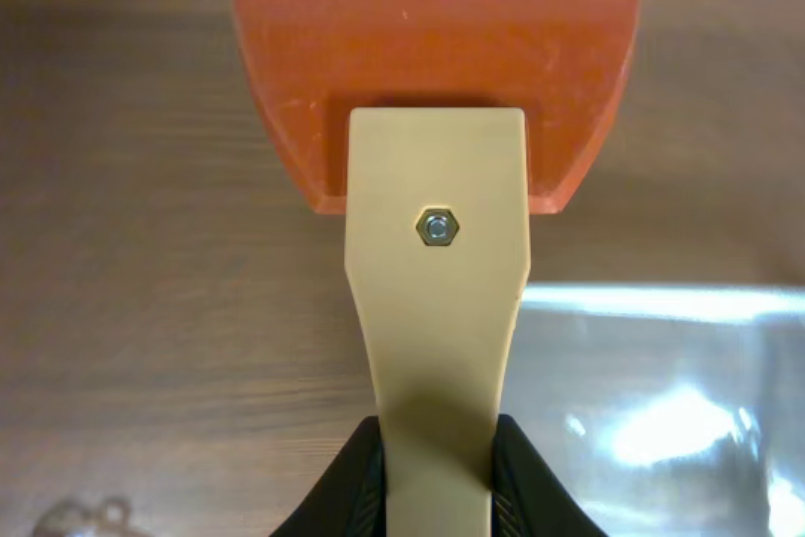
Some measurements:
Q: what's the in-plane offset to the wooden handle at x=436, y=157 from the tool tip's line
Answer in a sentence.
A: Relative to where the gripper currently aims, the wooden handle lies 0.0 centimeters to the left and 5.4 centimeters up.
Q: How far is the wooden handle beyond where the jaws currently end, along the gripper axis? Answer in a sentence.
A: In the pointing direction, the distance still to close between the jaws and the wooden handle is 0.7 centimeters.
